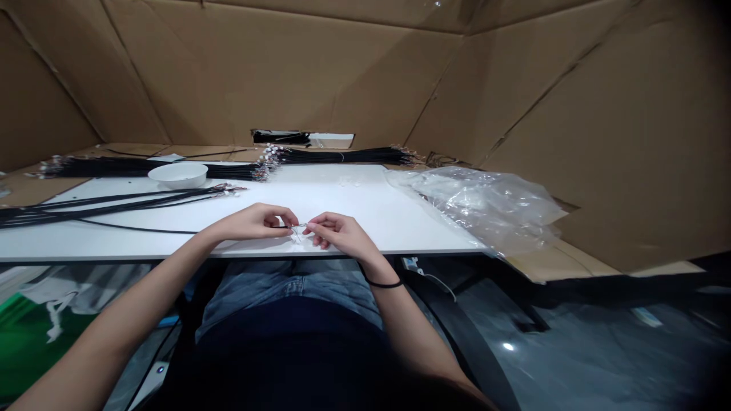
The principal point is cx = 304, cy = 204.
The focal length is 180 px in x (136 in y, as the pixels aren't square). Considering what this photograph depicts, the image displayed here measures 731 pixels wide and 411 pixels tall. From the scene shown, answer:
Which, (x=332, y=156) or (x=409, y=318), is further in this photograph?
(x=332, y=156)

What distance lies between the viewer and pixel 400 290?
0.806 feet

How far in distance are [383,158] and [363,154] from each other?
0.076 metres

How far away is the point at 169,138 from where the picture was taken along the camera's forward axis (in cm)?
64.6

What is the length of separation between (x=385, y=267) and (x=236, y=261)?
1.013 feet

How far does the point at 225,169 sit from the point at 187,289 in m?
0.452

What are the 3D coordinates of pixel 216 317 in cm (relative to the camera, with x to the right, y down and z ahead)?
(-16.2, 27.5, 33.2)

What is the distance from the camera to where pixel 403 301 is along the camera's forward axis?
241 mm

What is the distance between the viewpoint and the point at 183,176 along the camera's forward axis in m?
0.399

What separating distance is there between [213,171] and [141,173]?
0.604ft

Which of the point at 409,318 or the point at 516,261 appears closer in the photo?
the point at 409,318

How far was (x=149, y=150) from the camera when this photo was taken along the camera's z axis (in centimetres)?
58.8

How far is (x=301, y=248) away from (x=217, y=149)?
1.985 feet

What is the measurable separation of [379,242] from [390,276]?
97mm

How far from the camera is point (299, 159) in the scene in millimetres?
586

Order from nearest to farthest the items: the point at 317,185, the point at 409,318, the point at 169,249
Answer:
the point at 409,318 < the point at 169,249 < the point at 317,185

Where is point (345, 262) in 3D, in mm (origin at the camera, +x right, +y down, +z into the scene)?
(92, 174, 409)

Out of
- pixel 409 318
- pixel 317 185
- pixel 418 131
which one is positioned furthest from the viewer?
pixel 418 131

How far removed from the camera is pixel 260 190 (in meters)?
0.444

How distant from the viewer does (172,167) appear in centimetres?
41.9

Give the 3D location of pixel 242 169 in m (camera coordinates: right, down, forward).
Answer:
(-0.169, -0.127, 0.487)

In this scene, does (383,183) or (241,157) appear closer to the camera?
(383,183)

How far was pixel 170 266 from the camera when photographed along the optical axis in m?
0.224
